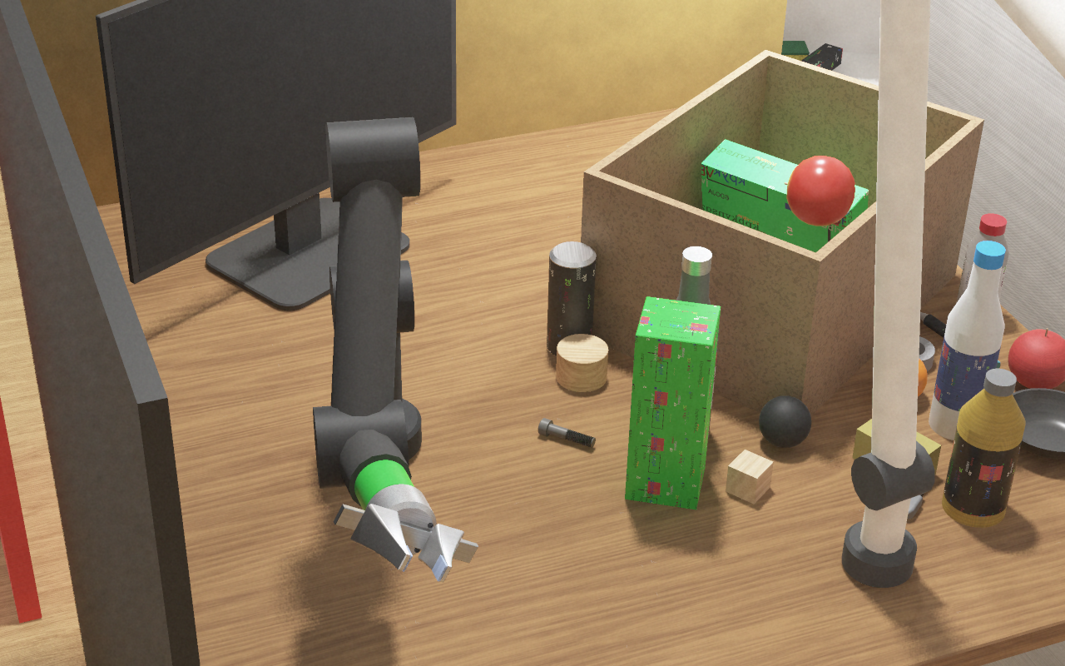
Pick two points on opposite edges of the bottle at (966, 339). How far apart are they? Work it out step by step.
Actual size ≈ 5.9 cm
Edge pixels: (944, 335), (1000, 346)
Apparent size = √((1000 - 944)² + (346 - 335)²) = 57 px
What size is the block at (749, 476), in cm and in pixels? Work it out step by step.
Actual size ≈ 5.0 cm
Edge pixels: (728, 467), (770, 486)
Apparent size = √((770 - 728)² + (486 - 467)²) = 46 px
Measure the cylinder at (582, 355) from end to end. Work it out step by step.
Actual size ≈ 6.8 cm
Edge pixels: (581, 391), (583, 334)
Apparent size = √((583 - 581)² + (391 - 334)²) = 57 px
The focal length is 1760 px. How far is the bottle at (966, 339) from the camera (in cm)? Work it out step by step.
Depth = focal length · actual size / apparent size = 1760 · 5.9 / 57 = 182.2 cm
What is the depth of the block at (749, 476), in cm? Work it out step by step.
Depth = focal length · actual size / apparent size = 1760 · 5.0 / 46 = 191.3 cm
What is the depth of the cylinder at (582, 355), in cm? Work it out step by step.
Depth = focal length · actual size / apparent size = 1760 · 6.8 / 57 = 210.0 cm
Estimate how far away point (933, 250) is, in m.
2.113
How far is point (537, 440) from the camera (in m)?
1.926
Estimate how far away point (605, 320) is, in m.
2.057
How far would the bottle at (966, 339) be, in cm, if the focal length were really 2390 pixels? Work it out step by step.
Depth = focal length · actual size / apparent size = 2390 · 5.9 / 57 = 247.4 cm
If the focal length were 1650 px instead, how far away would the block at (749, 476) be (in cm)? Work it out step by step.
Depth = focal length · actual size / apparent size = 1650 · 5.0 / 46 = 179.3 cm
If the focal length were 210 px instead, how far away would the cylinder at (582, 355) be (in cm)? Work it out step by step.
Depth = focal length · actual size / apparent size = 210 · 6.8 / 57 = 25.1 cm
